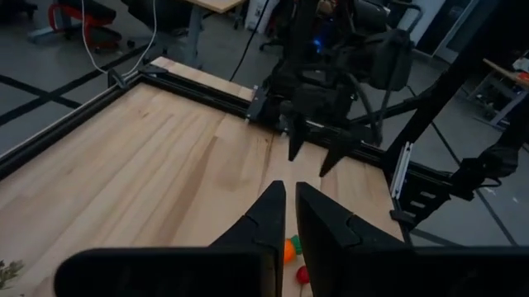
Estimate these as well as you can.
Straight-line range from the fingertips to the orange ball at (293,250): 360 millimeters.
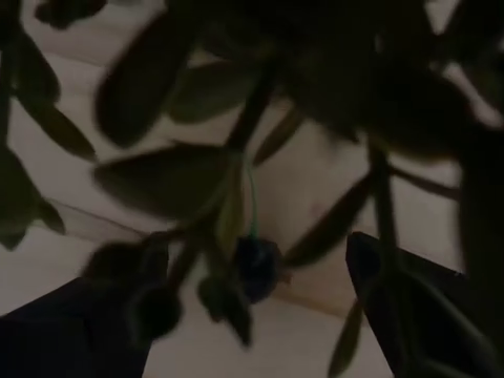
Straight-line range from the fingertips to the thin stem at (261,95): 62 millimeters.
